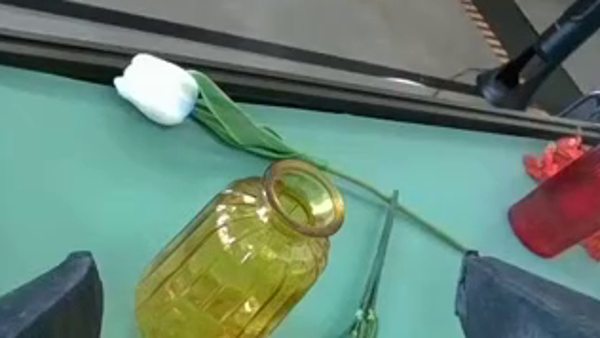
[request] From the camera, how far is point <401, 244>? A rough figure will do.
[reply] 0.44 m
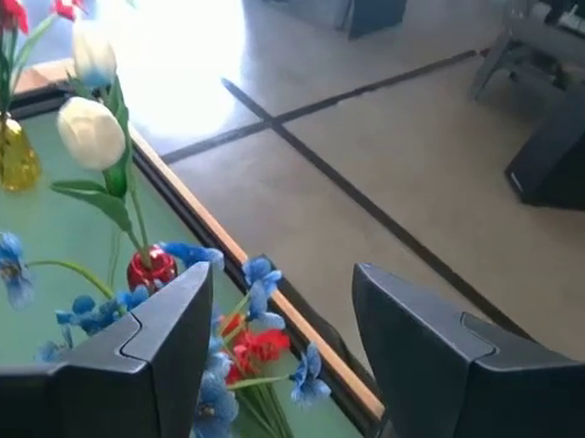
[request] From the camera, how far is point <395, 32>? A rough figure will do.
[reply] 3.29 m
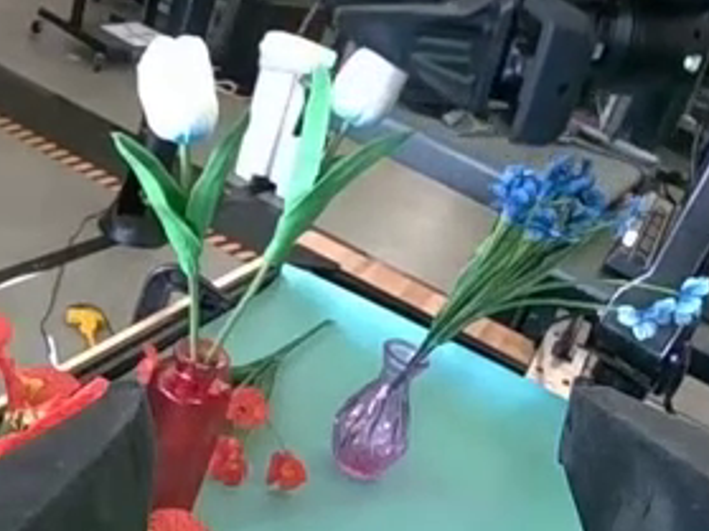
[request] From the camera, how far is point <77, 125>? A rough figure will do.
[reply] 3.36 m
